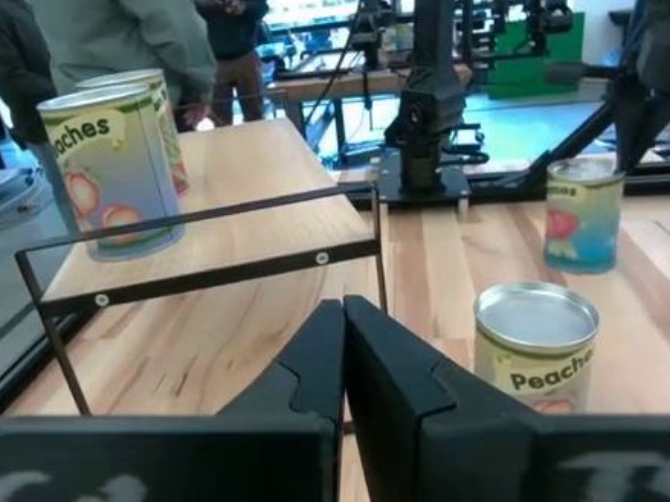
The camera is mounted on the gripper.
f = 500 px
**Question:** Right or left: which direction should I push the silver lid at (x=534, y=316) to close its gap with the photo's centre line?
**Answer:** Left.

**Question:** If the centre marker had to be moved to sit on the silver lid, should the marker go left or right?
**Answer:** Right.

